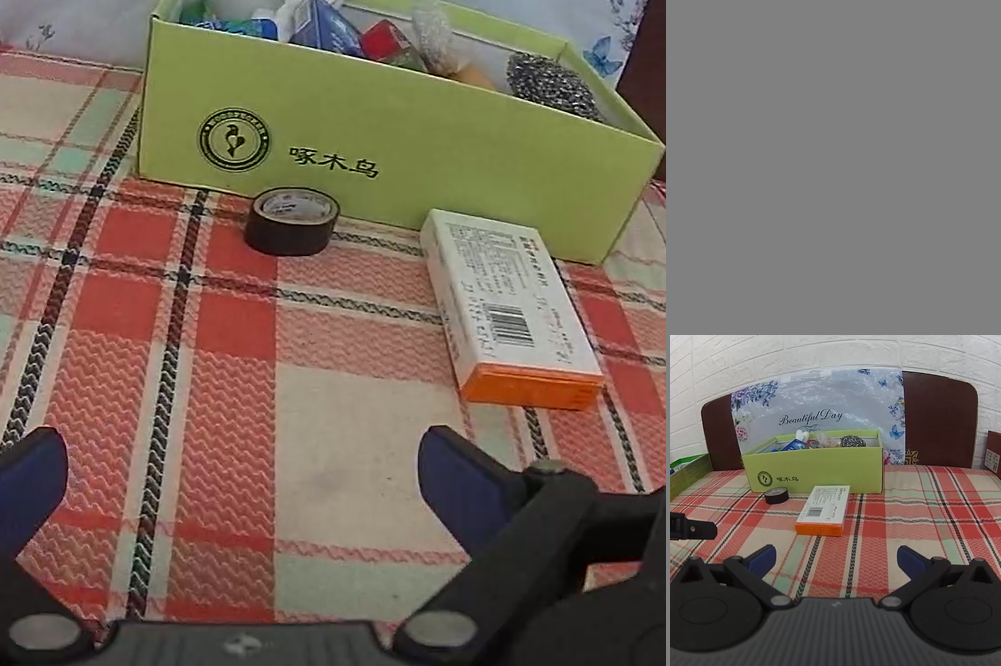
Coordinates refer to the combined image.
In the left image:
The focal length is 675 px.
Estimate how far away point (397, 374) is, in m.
0.271
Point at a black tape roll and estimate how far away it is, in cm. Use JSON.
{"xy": [293, 222], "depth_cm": 30.6}
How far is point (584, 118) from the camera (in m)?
0.323
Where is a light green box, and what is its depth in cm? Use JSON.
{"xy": [396, 149], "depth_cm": 32.1}
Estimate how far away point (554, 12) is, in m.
0.430
